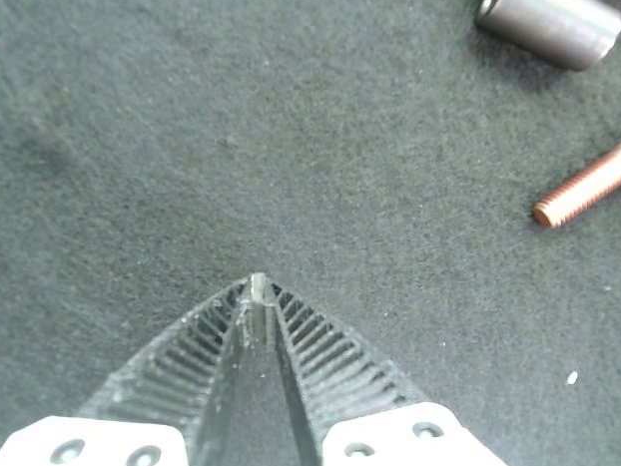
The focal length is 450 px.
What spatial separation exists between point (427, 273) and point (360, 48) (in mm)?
64

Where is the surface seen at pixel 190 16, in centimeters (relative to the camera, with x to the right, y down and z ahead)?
(-3.0, -5.5, 11.4)

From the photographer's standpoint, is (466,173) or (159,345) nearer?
(159,345)

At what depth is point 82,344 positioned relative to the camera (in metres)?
0.119

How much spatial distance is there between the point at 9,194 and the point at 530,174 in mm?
138

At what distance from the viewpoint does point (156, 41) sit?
113 mm

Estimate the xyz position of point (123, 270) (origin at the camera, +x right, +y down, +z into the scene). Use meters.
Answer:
(-0.049, 0.010, 0.118)

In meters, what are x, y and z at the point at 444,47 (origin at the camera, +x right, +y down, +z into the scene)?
(0.036, -0.050, 0.123)

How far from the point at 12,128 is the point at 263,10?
2.72 inches

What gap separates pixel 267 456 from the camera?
0.127m

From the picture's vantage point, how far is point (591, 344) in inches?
5.42

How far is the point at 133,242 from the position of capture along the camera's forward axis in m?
0.118

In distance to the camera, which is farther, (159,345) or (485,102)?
(485,102)

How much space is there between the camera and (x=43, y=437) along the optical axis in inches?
2.81

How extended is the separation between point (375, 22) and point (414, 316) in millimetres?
81

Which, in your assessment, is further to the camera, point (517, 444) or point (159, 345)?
point (517, 444)

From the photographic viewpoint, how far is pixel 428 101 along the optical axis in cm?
12.3

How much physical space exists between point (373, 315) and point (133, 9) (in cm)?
10.1

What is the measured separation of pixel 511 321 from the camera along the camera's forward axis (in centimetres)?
13.3

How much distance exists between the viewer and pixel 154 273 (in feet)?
0.391

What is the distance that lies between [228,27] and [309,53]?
2.2cm
